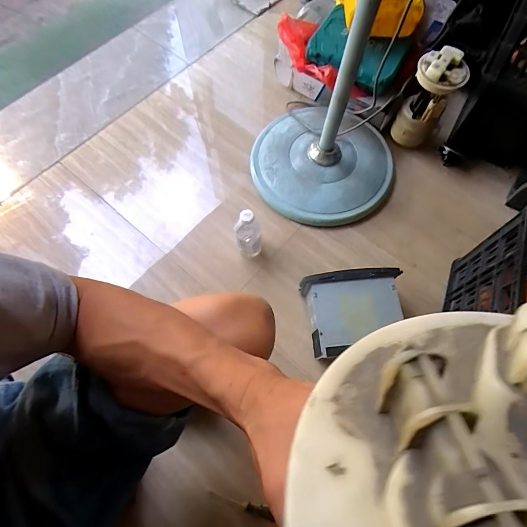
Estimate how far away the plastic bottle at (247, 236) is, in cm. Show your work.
Endpoints: (241, 210), (255, 256)
True size ≈ 11.3 cm
Apparent size = √((255 − 241)² + (256 − 210)²) = 48 px
Focal length ≈ 340 px
Distance from the camera = focal length × true size ÷ apparent size = 340 × 11.3 ÷ 48 = 80.0 cm
